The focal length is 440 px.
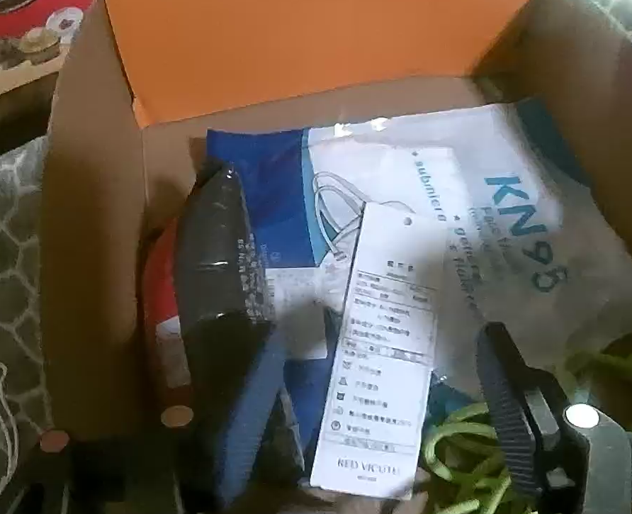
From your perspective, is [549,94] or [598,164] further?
[549,94]

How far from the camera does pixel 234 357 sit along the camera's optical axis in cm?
13.2

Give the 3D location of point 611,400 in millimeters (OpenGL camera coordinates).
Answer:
(145, -77, -176)

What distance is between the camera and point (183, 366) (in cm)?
13.3

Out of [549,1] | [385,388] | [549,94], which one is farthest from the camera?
[549,94]

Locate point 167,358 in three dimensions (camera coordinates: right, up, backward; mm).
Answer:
(-49, -33, -136)

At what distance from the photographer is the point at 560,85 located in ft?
0.700

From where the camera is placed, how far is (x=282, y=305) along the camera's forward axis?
0.179m

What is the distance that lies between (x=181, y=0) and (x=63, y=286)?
0.129m

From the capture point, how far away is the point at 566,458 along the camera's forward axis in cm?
6.5

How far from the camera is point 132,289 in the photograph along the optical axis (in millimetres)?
167

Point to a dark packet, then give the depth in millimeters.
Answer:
(220, 254), 144 millimeters

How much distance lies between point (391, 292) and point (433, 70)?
147 mm

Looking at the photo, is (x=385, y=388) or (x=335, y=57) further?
(x=335, y=57)

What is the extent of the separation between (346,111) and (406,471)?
0.185m

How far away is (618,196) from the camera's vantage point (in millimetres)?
194

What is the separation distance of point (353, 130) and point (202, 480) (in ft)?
0.639

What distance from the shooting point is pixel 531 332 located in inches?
7.20
